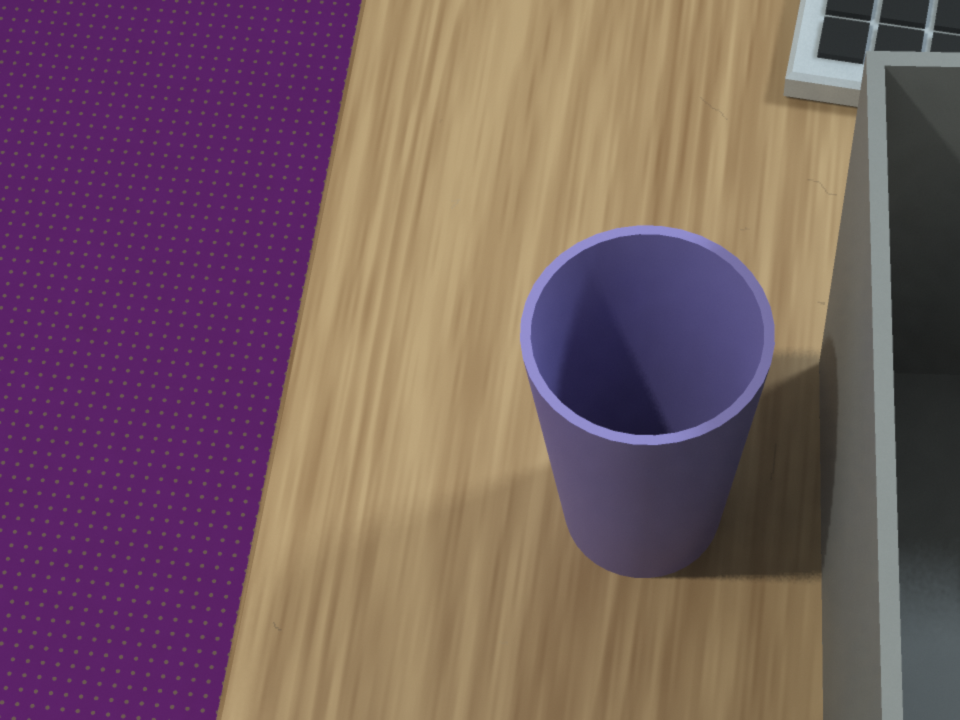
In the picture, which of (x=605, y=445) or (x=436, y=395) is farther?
(x=436, y=395)

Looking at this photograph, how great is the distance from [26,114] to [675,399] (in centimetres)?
112.7

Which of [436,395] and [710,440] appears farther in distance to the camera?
[436,395]

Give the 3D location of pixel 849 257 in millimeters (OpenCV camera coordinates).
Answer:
(105, -29, 697)

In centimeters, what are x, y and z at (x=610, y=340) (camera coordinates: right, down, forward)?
(4.0, -0.6, 74.5)

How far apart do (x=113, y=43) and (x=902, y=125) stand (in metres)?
1.23

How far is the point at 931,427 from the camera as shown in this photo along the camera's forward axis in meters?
0.79

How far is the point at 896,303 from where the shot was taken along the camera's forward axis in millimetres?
764

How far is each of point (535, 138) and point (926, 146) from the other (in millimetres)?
200

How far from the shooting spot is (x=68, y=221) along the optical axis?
175.8 centimetres

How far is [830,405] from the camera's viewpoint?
753mm

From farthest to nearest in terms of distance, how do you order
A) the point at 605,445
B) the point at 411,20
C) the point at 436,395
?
the point at 411,20, the point at 436,395, the point at 605,445

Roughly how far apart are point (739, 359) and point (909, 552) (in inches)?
3.83

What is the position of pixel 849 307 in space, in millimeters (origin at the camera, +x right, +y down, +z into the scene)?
(104, -15, 692)

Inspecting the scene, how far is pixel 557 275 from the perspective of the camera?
703 millimetres

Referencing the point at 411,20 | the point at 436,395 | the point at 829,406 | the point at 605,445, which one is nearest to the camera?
the point at 605,445

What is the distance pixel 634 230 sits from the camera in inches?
27.81

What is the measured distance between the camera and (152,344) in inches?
67.08

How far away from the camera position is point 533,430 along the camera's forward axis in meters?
0.80

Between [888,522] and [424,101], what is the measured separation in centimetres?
32.8

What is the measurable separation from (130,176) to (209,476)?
25.5 cm

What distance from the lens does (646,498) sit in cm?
70.9
